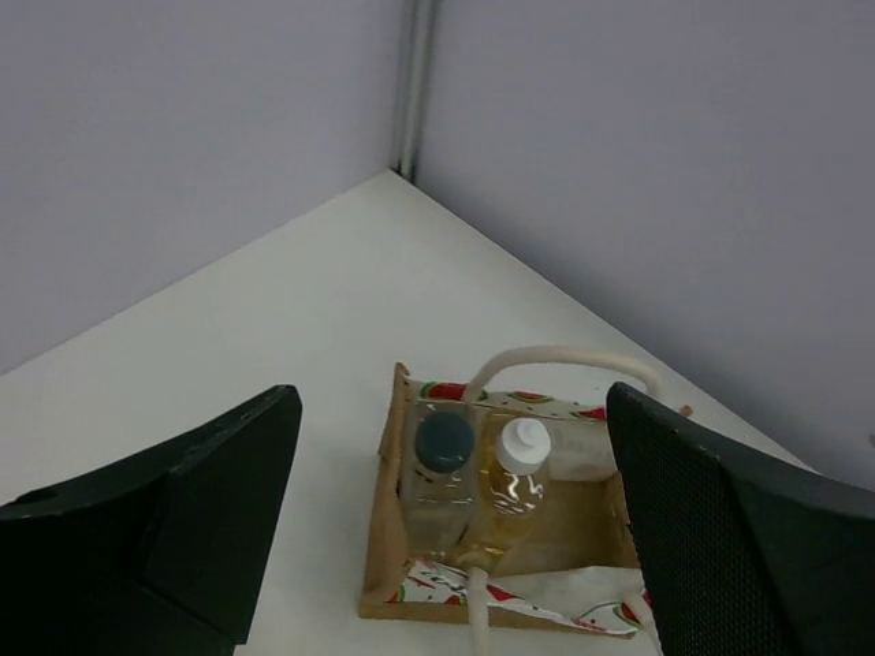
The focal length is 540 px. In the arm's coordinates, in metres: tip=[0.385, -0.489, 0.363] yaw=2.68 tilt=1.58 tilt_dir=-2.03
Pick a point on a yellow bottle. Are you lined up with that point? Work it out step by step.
Yellow bottle: at (514, 444)
Spot straight below the gripper: (387, 638)
Error right in the image ≈ 0.061 m
Error up in the image ≈ 0.073 m
Image right, in the arm's axes = (cos(yaw), sin(yaw)) = (cos(2.68), sin(2.68)) = (-0.895, 0.445)
Image up, in the arm's axes = (-sin(yaw), cos(yaw)) = (-0.445, -0.895)
Move = error right * image right + error up * image up = 0.061 * (-0.895, 0.445) + 0.073 * (-0.445, -0.895) = (-0.087, -0.038) m
Goal = tip + move = (0.385, -0.489) + (-0.087, -0.038) = (0.298, -0.527) m
Length of the move = sqrt((-0.087)^2 + (-0.038)^2) = 0.095 m
Lined up (within 0.02 m)? 0.095 >= 0.02, so no
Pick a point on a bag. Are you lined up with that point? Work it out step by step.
Bag: at (581, 532)
Spot straight below the gripper: (387, 638)
Error right in the image ≈ 0.163 m
Error up in the image ≈ 0.087 m
Image right, in the arm's axes = (cos(yaw), sin(yaw)) = (cos(2.68), sin(2.68)) = (-0.895, 0.445)
Image up, in the arm's axes = (-sin(yaw), cos(yaw)) = (-0.445, -0.895)
Move = error right * image right + error up * image up = 0.163 * (-0.895, 0.445) + 0.087 * (-0.445, -0.895) = (-0.185, -0.005) m
Goal = tip + move = (0.385, -0.489) + (-0.185, -0.005) = (0.200, -0.494) m
Length of the move = sqrt((-0.185)^2 + (-0.005)^2) = 0.185 m
Lined up (within 0.02 m)? 0.185 >= 0.02, so no
